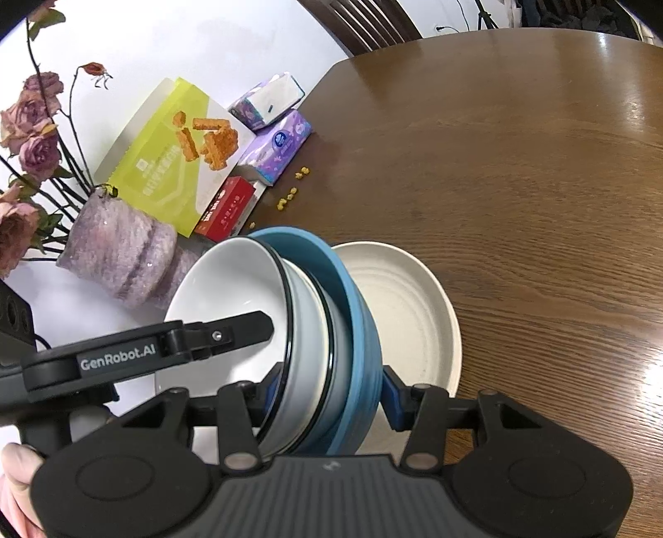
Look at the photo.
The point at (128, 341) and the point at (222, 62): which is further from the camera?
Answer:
the point at (222, 62)
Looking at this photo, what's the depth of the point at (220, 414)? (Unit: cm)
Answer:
~7.4 cm
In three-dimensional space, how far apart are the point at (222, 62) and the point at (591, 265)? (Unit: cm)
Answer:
~71.3 cm
